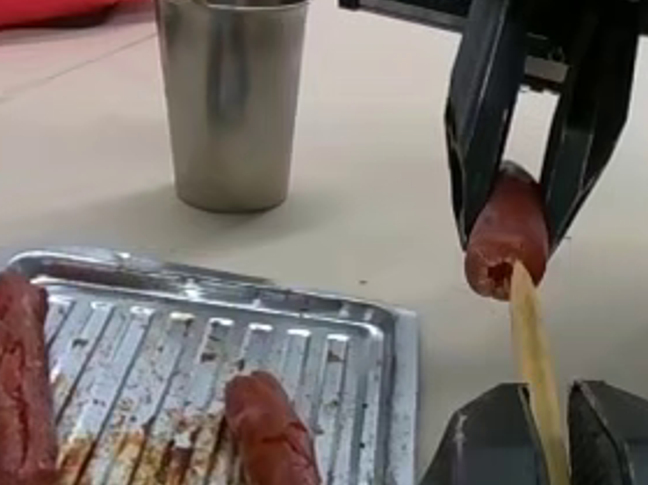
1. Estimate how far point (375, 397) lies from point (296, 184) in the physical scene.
approx 18.3 centimeters
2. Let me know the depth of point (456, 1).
The camera is 25.0 centimeters from point (456, 1).
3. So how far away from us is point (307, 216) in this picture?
Somewhere near 41.7 centimeters.
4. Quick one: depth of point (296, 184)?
Around 44.8 centimeters.
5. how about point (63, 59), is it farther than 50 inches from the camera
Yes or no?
No
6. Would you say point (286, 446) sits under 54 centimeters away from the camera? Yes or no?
Yes
